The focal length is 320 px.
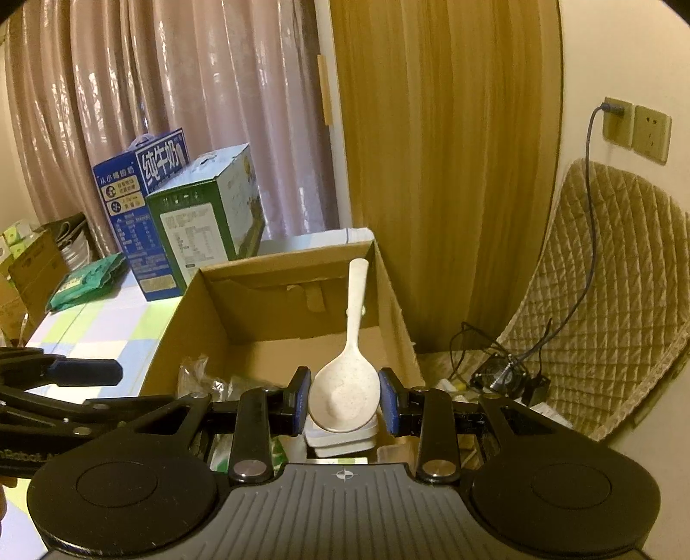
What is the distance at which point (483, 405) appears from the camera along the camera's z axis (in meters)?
0.083

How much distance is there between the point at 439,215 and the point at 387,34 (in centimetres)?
39.4

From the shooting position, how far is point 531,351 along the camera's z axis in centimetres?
63.9

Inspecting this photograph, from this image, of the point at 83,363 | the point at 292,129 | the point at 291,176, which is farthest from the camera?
the point at 291,176

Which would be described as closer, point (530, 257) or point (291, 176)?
point (530, 257)

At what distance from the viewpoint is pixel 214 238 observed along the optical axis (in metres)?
0.467

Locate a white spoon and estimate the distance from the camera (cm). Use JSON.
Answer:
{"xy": [347, 387], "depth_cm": 14.4}

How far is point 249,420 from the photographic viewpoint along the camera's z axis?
7.6 cm

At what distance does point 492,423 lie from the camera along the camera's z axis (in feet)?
0.237

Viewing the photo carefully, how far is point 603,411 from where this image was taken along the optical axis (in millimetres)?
415

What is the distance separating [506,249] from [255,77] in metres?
1.170

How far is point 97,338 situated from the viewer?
46.8 cm

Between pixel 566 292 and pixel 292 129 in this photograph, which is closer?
pixel 566 292

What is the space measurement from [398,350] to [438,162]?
46.9cm

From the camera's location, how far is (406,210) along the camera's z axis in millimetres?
651

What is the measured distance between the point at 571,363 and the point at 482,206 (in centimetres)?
39.3

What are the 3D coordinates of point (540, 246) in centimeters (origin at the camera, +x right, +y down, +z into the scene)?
(51.5, -13.7, 72.7)

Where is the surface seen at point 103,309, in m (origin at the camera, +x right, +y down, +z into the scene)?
(-0.500, 0.023, 0.537)
